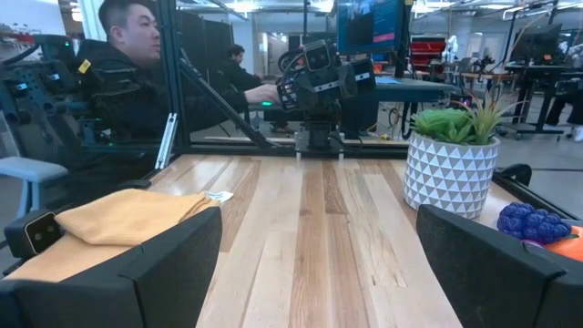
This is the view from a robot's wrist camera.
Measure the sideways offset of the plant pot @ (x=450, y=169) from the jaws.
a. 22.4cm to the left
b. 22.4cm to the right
b
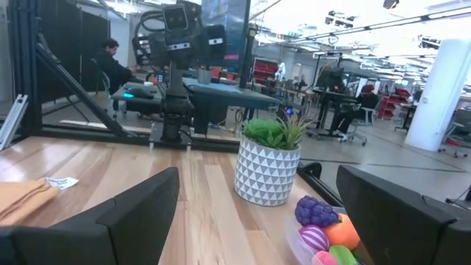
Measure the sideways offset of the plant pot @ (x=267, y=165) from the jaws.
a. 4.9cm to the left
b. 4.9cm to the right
b
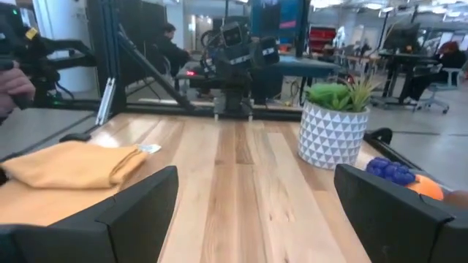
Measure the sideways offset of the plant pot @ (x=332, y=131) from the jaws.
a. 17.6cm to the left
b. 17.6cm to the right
b
